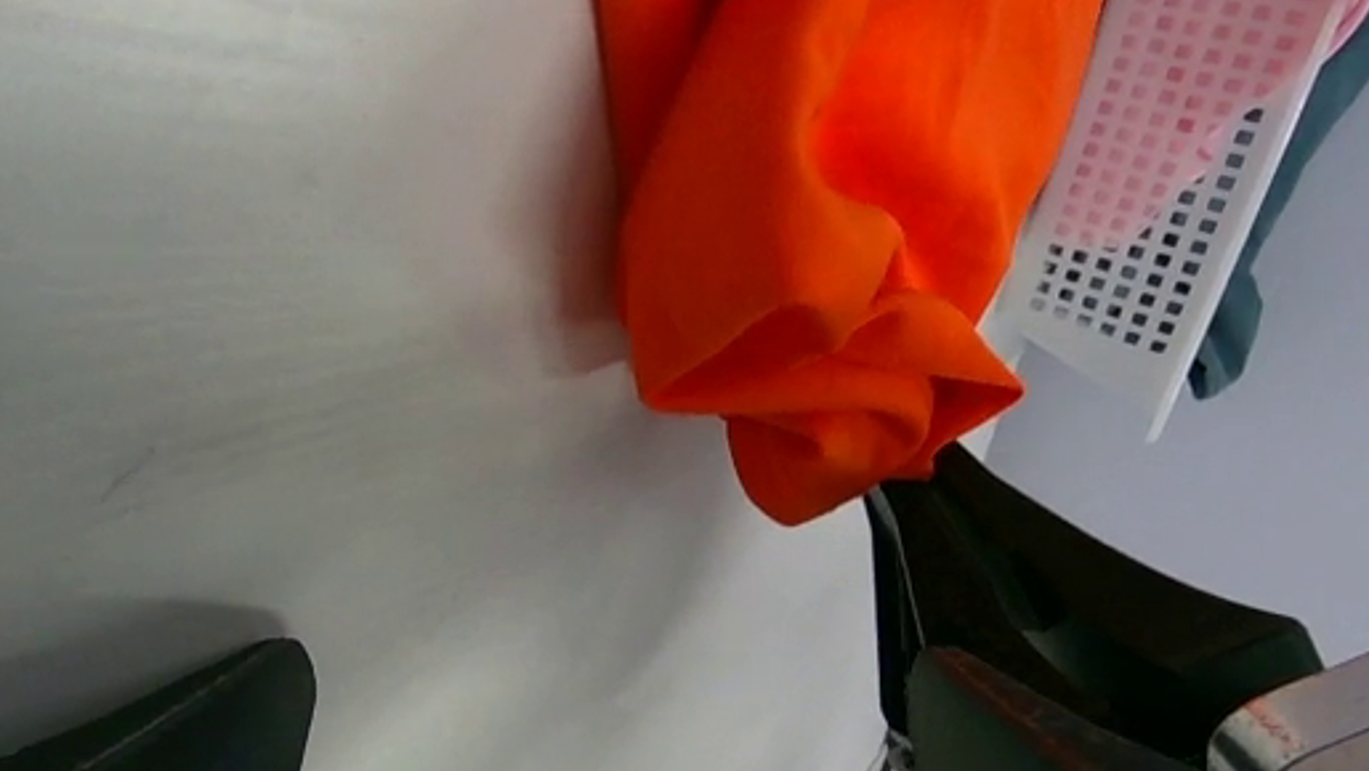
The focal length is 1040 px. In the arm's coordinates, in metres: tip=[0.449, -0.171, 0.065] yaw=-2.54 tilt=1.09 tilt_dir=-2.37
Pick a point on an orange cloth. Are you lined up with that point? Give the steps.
Orange cloth: pixel (817, 65)
Going straight down, the gripper lands at: (396, 574)
Error right in the picture ≈ 0.070 m
Error up in the picture ≈ 0.063 m
Picture right, in the arm's axes = (cos(yaw), sin(yaw)) = (cos(-2.54), sin(-2.54)) = (-0.824, -0.566)
Picture up, in the arm's axes = (-sin(yaw), cos(yaw)) = (0.566, -0.824)
Move = error right × picture right + error up × picture up = 0.070 × (-0.824, -0.566) + 0.063 × (0.566, -0.824) = (-0.022, -0.092) m
Goal = tip + move = (0.449, -0.171) + (-0.022, -0.092) = (0.427, -0.263) m
Length of the move = √((-0.022)² + (-0.092)²) = 0.095 m
Lined up (within 0.02 m)? 0.095 ≥ 0.02, so no
